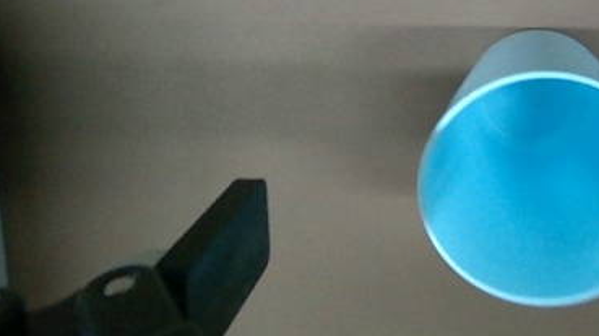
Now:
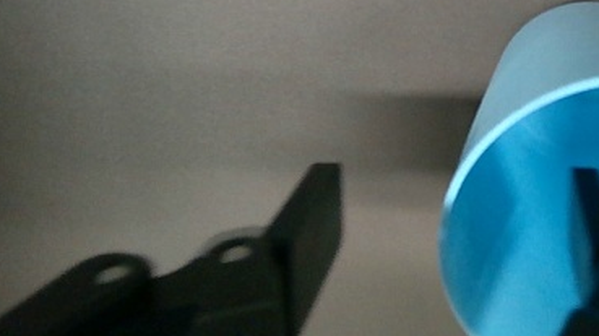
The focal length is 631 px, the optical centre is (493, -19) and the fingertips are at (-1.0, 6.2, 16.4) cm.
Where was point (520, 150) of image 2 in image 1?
[484, 138]
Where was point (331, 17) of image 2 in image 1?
[344, 44]
